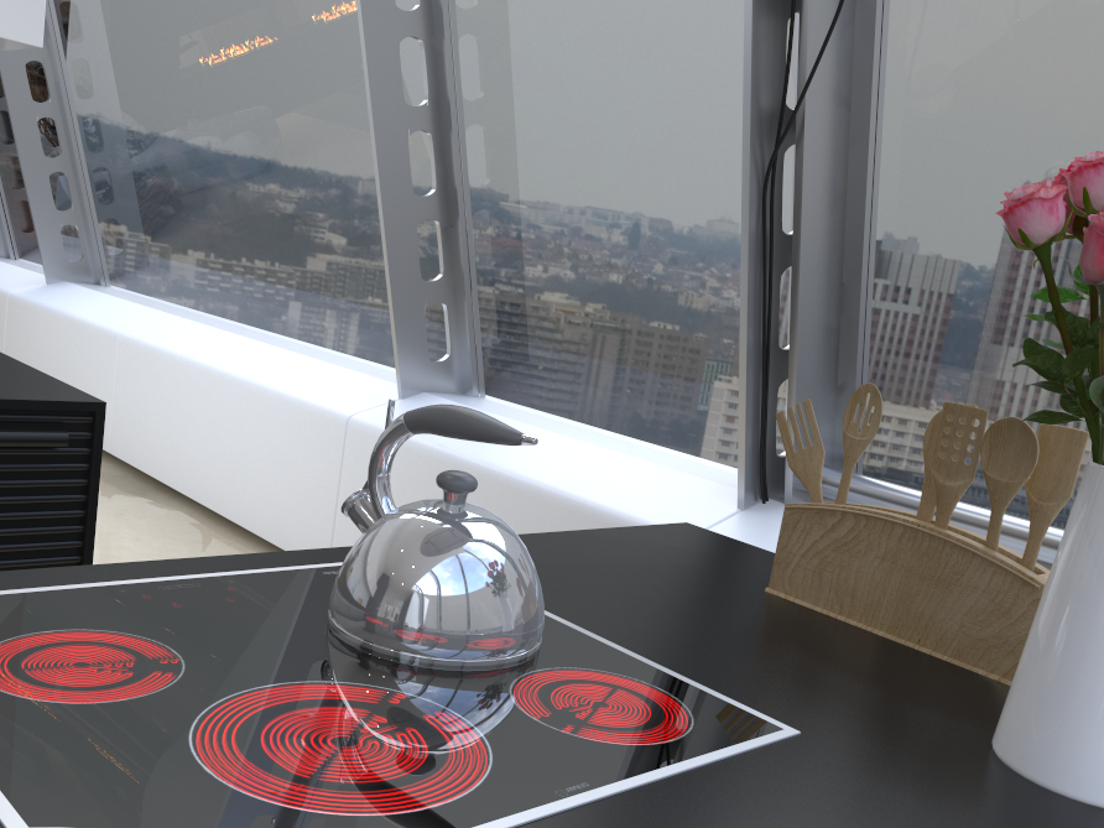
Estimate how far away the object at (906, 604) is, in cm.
138.1
